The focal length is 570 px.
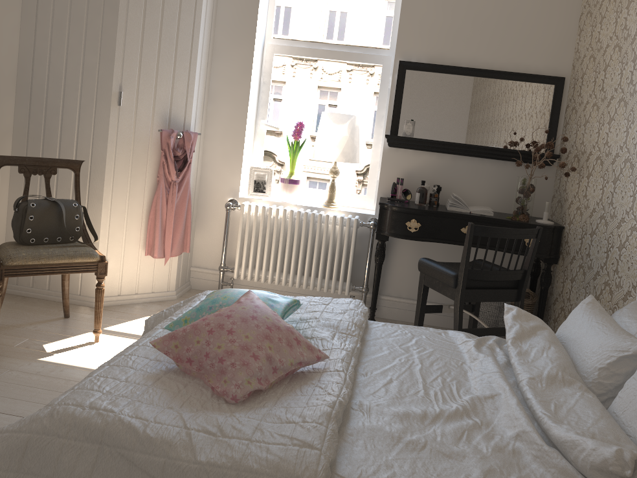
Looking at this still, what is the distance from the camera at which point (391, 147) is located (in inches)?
149

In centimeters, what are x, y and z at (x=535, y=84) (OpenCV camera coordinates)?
(139, -99, 358)

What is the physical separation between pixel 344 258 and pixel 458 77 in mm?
1397

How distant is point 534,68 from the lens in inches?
141

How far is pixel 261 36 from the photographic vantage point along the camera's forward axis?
12.8 ft

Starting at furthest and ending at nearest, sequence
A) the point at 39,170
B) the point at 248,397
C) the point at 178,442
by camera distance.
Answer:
the point at 39,170, the point at 248,397, the point at 178,442

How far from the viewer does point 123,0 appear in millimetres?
3210

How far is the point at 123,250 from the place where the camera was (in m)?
3.57

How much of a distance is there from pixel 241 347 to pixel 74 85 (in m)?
2.46

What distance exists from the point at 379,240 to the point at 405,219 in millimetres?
237

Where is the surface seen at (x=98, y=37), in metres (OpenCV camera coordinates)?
(-1.29, -1.17, 3.25)

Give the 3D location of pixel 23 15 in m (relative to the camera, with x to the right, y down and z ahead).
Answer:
(-1.75, -1.32, 3.29)

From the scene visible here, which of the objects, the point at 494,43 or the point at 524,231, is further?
the point at 494,43

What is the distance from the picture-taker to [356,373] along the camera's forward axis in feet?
5.98

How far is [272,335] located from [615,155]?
6.60 feet

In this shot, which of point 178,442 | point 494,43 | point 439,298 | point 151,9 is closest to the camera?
point 178,442

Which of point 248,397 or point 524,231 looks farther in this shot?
point 524,231

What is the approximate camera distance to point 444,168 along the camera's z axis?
12.3 feet

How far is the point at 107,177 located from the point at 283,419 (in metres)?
2.45

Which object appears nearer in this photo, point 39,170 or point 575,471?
point 575,471

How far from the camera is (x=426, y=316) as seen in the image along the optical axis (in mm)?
3926

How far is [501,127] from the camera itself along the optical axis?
3655mm

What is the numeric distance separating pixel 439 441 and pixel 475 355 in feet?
1.99
